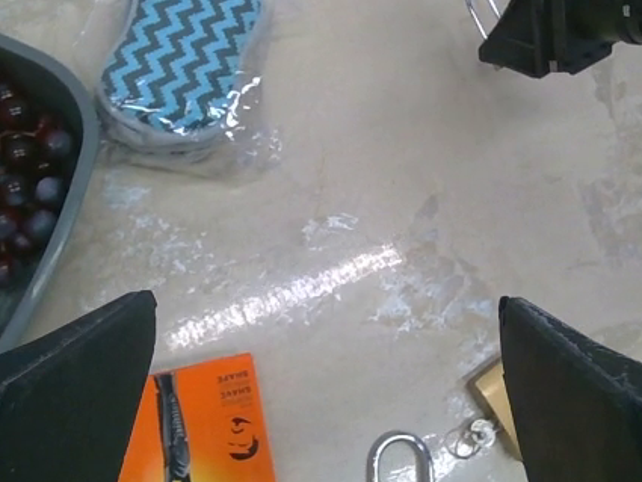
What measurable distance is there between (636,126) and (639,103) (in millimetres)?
29

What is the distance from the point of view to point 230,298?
0.416 m

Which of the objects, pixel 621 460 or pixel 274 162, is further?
pixel 274 162

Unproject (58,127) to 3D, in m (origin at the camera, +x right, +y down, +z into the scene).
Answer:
(-0.163, -0.071, 0.371)

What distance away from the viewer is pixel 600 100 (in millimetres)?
559

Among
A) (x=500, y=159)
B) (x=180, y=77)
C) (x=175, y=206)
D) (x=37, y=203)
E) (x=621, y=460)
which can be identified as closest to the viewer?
(x=621, y=460)

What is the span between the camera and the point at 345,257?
44.7 centimetres

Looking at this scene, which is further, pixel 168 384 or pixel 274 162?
pixel 274 162

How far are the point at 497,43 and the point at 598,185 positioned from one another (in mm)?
174

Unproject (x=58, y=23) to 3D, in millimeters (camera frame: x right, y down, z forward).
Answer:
(-193, -160, 434)

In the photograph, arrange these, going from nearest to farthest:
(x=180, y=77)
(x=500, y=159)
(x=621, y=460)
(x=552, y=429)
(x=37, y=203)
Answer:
1. (x=621, y=460)
2. (x=552, y=429)
3. (x=37, y=203)
4. (x=180, y=77)
5. (x=500, y=159)

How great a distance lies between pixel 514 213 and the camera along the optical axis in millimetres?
498

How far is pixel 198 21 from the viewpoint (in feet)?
1.317

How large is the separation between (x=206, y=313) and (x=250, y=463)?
10.2cm

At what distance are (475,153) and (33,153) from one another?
1.111 feet

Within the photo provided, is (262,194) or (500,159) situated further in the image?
(500,159)

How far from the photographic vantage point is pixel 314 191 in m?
0.454

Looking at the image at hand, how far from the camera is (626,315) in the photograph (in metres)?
0.500

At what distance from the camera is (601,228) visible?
51.8 centimetres

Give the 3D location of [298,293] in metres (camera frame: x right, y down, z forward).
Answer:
(-0.016, 0.038, 0.430)

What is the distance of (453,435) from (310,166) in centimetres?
22.8

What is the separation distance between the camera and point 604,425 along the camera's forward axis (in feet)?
0.276

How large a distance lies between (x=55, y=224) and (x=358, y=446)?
9.64 inches
